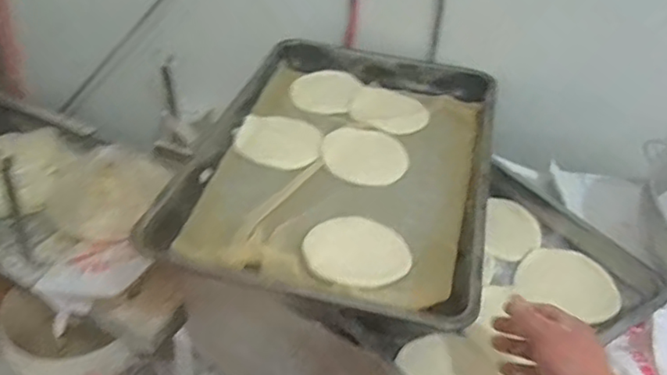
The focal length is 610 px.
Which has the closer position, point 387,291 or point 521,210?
point 387,291

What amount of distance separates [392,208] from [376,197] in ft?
0.10

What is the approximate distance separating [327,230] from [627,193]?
52.8cm

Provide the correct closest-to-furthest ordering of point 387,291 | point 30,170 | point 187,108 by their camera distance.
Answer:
1. point 387,291
2. point 30,170
3. point 187,108

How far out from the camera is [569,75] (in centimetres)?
105.7

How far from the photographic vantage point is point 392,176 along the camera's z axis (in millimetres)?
855

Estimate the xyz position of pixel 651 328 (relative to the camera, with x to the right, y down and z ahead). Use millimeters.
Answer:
(365, 162, 701)

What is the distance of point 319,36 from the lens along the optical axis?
116.0 cm

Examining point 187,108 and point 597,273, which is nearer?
point 597,273

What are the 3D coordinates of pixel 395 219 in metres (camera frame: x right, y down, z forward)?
(0.079, 0.040, 0.777)

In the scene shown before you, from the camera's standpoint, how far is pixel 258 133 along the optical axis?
88.6 centimetres

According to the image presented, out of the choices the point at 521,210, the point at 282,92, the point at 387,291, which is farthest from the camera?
the point at 282,92

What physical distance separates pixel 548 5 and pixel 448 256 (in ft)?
1.59

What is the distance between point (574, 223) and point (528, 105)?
36.0cm

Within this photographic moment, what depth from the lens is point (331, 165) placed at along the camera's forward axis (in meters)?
0.85

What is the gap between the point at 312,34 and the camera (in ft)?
3.83

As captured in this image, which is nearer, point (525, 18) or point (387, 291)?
point (387, 291)

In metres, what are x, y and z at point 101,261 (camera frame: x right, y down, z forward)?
(-0.340, 0.108, 0.899)

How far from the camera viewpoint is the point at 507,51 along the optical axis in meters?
1.07

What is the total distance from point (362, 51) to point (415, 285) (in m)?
0.52

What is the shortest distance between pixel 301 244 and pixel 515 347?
10.29 inches

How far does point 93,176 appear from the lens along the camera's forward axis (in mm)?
1160

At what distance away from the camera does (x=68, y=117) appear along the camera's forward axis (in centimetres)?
143.2
